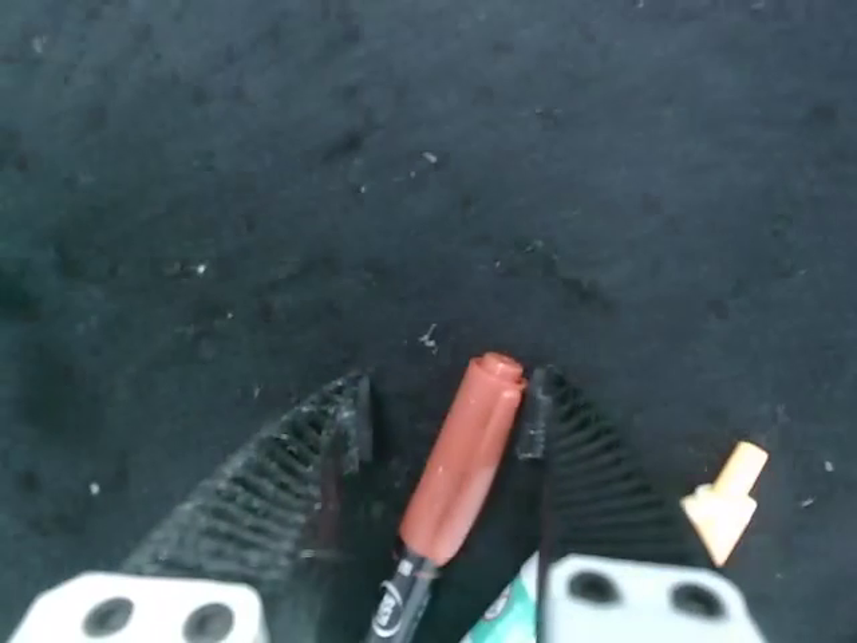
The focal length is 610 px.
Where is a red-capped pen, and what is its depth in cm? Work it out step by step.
Location: (462, 457)
Endpoints: (415, 490), (476, 516)
Apparent span = √((476 − 415)² + (516 − 490)²) = 66 px
Actual span ≈ 1.4 cm
Depth = focal length × actual span ÷ apparent span = 610 × 1.4 ÷ 66 = 12.9 cm
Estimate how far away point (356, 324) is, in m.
0.120
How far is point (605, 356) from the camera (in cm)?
12.1
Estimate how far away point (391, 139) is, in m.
0.111
